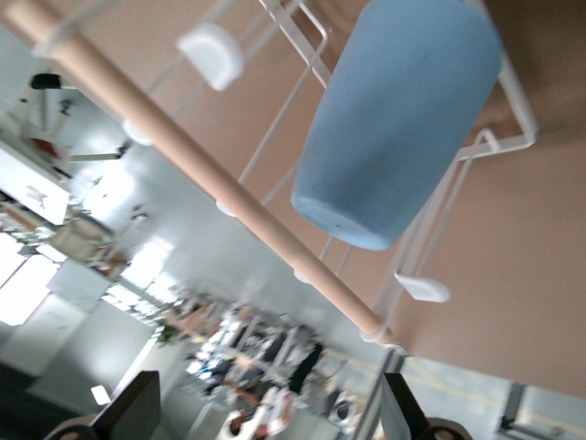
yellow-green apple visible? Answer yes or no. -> No.
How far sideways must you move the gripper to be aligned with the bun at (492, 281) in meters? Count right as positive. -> Not in this picture.
